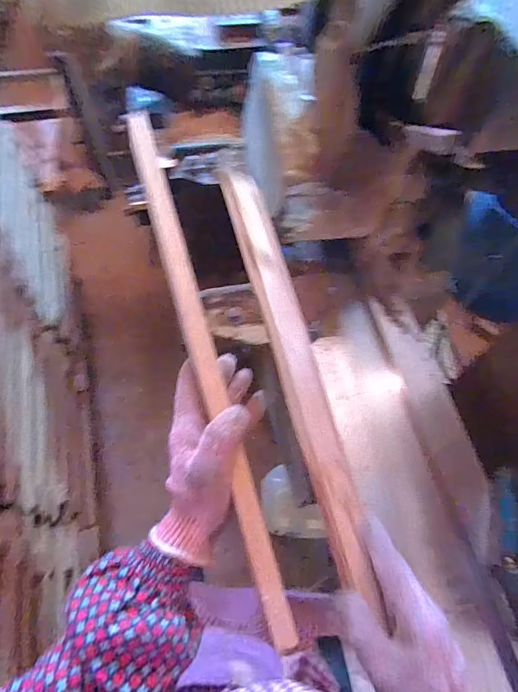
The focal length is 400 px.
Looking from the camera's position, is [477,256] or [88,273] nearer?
[477,256]

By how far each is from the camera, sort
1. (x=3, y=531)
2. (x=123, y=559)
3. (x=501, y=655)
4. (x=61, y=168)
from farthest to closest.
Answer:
(x=61, y=168), (x=3, y=531), (x=501, y=655), (x=123, y=559)

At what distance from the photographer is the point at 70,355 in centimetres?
121.6

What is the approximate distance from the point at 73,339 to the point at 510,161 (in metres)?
1.361

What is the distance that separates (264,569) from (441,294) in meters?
0.973

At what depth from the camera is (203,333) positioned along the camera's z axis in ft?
1.178

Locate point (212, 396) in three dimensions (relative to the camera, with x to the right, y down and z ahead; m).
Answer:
(-0.041, 0.045, 0.350)

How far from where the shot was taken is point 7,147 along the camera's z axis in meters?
1.072

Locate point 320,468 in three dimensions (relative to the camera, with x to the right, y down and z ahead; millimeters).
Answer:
(57, 114, 368)

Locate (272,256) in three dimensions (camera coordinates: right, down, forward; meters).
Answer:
(0.014, -0.097, 0.426)

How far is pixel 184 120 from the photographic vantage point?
938 millimetres

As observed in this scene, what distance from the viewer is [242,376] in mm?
410

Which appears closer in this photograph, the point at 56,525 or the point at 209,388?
the point at 209,388

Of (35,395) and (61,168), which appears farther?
(61,168)

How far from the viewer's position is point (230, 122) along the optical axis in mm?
946

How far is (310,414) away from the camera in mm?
386

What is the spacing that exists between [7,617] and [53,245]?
102.7 centimetres

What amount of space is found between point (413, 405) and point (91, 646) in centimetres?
49.5

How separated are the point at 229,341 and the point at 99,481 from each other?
79.3cm

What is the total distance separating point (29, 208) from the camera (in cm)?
115.1

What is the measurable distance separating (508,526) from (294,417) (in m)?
0.339

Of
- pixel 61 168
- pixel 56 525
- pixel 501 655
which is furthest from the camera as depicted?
pixel 61 168

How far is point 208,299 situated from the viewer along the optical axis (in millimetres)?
651
